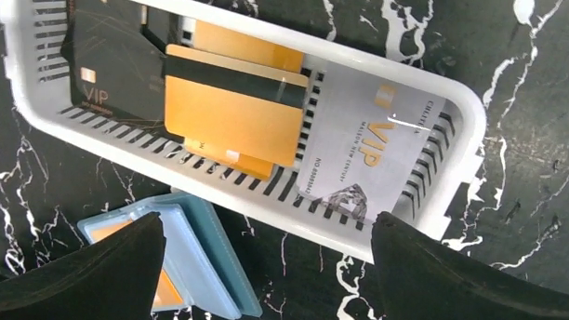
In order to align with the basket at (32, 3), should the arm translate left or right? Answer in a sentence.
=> Aligning the TCP with the basket requires a shift to the left.
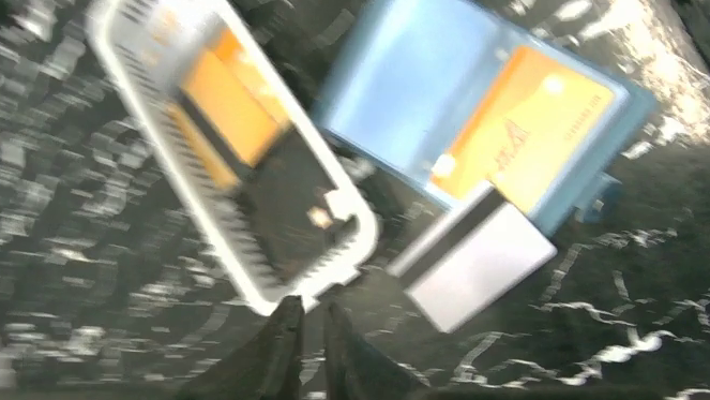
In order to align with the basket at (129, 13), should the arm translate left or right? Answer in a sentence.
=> Aligning the TCP with the basket requires a shift to the left.
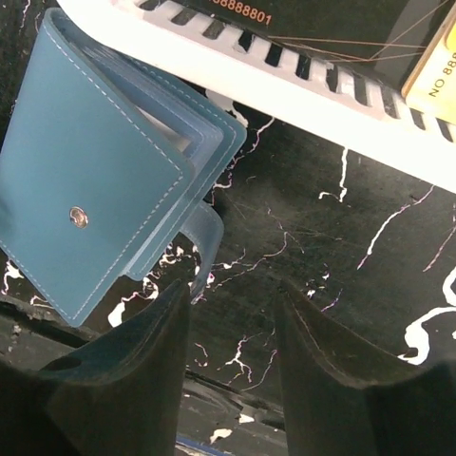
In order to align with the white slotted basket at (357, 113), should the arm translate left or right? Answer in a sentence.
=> Aligning the TCP with the white slotted basket requires a shift to the right.
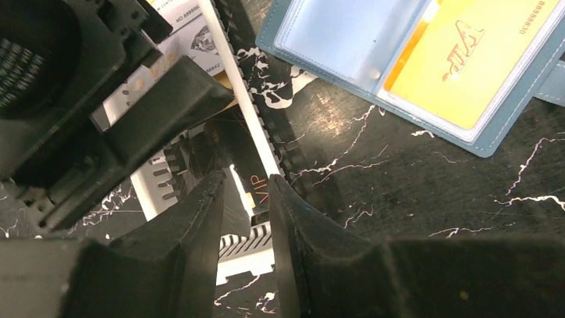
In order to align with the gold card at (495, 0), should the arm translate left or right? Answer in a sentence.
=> Aligning the TCP with the gold card requires a shift to the right.
